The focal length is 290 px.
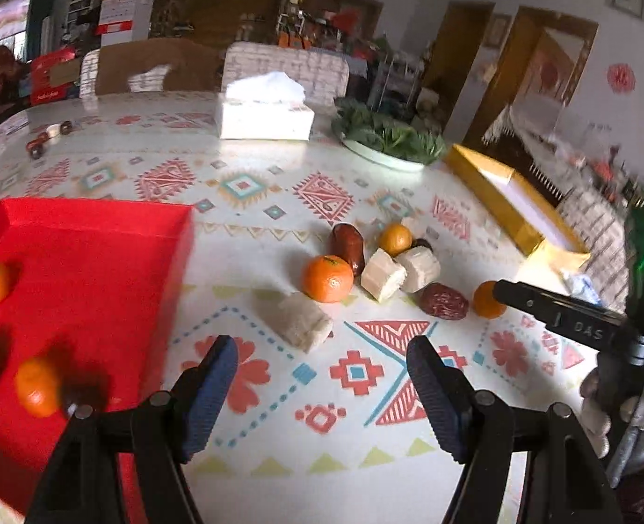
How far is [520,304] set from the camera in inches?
7.12

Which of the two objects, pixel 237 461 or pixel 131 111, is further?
pixel 131 111

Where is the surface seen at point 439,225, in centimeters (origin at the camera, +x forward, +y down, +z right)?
(34.6, -4.8, 15.1)

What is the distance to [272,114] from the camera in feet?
1.211

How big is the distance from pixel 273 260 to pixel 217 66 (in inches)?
32.31

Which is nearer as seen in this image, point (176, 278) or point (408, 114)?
point (176, 278)

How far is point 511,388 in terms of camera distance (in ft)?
0.628

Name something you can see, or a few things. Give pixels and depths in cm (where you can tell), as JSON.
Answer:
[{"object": "red tray", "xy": [91, 247], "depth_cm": 18.3}, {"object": "gold box", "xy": [512, 201]}]

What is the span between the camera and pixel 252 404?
0.485 feet

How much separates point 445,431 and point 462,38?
3903 millimetres

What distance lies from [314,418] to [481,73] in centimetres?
323.1

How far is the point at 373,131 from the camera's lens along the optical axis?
16.45 inches

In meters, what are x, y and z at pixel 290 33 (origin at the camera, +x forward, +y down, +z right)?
(1.932, -2.012, -0.277)

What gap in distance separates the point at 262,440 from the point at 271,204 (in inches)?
8.57

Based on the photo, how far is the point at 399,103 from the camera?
11.136 feet

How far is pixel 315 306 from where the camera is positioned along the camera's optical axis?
0.581 feet

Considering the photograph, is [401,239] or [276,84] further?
[276,84]

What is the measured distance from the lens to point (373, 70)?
3.287 metres
